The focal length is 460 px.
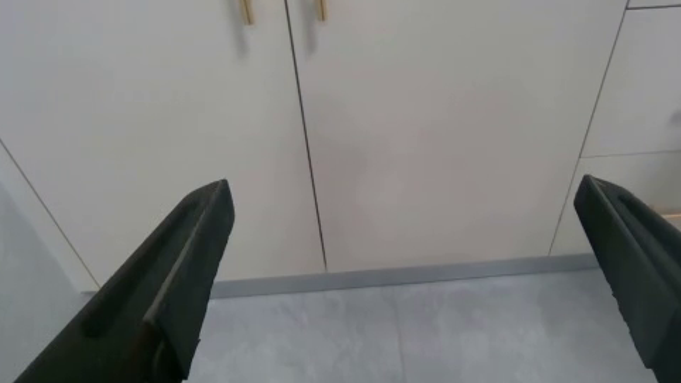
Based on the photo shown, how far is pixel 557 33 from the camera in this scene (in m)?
0.579

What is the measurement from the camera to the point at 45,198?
717 millimetres

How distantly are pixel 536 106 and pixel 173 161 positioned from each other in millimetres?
532

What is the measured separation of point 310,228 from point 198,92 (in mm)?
289

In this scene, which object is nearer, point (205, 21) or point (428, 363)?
point (205, 21)

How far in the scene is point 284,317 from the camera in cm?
93.9

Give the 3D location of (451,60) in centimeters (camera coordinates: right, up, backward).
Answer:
(14.7, 17.2, -60.1)

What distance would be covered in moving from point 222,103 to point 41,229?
38.1 cm

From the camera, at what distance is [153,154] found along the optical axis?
0.678 metres

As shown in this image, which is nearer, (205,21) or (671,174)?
(205,21)

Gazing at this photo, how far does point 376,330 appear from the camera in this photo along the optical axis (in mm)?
898

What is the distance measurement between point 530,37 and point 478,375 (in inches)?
22.75

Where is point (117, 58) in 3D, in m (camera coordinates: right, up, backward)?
(-0.270, 0.162, -0.587)

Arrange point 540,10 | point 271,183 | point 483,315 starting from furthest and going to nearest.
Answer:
point 483,315
point 271,183
point 540,10

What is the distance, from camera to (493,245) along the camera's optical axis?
32.80 inches

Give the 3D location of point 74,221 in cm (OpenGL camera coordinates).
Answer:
(-41.7, -4.7, -74.9)

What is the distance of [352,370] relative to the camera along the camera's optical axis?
83.7cm

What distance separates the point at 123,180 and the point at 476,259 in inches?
24.38

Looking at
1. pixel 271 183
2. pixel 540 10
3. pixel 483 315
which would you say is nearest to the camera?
pixel 540 10

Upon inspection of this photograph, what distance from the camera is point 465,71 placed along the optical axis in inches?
24.06

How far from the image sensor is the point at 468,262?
2.826ft

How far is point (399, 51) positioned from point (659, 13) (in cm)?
33.7

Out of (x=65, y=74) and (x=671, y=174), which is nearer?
(x=65, y=74)
